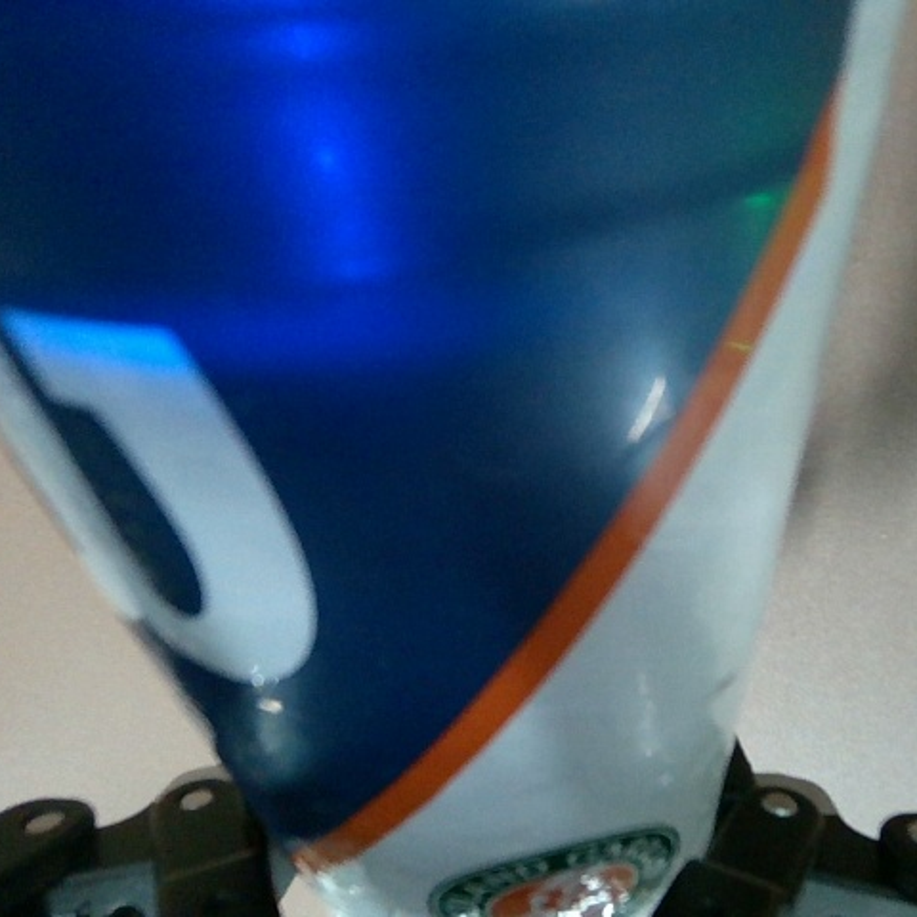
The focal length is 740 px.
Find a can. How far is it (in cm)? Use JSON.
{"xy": [390, 329], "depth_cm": 6.9}
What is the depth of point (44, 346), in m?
0.076
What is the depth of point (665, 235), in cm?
9.5
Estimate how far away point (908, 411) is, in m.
0.127
